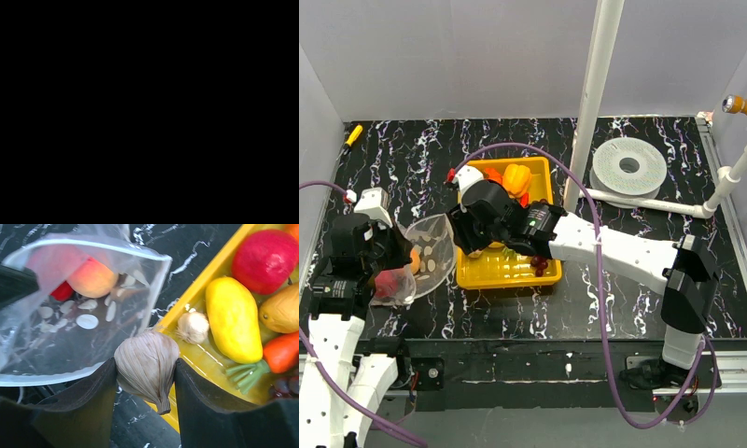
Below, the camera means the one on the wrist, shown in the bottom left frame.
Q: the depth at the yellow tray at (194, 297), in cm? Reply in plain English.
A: In this image, the depth of the yellow tray at (194, 297) is roughly 27.5 cm.
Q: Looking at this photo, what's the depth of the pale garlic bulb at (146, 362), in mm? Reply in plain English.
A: Looking through the camera, the pale garlic bulb at (146, 362) is about 129 mm away.
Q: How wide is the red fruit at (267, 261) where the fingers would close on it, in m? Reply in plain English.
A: Edge to edge, the red fruit at (267, 261) spans 0.070 m.
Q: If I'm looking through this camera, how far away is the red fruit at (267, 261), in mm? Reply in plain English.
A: The distance from the camera to the red fruit at (267, 261) is 242 mm.
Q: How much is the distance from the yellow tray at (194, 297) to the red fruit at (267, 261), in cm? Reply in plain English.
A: From the yellow tray at (194, 297) to the red fruit at (267, 261) it is 9.3 cm.
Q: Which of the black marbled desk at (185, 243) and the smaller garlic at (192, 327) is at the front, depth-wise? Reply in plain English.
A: Depth-wise, of the black marbled desk at (185, 243) and the smaller garlic at (192, 327), the nearer is the smaller garlic.
